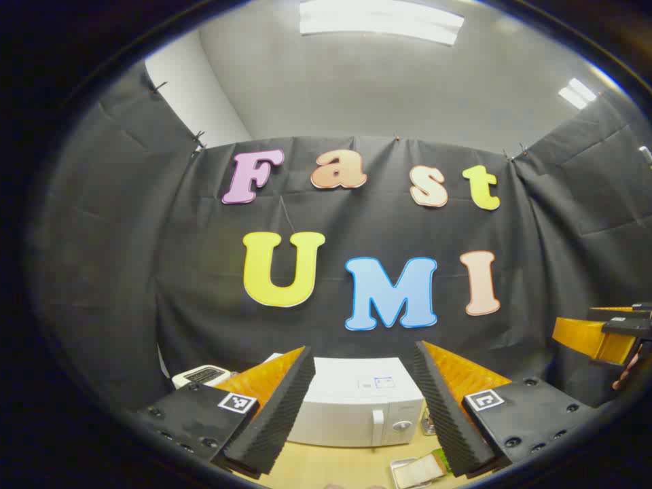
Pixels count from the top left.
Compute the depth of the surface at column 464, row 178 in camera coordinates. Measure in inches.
Roughly 36.1 in
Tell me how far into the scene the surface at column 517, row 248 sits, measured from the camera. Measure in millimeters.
Roughly 744 mm
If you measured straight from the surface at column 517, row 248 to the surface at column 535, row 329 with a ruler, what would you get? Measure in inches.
Roughly 18.5 in
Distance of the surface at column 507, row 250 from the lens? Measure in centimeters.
Roughly 76.3 cm
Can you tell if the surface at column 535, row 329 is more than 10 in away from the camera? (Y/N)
Y
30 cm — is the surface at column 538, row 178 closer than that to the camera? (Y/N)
N
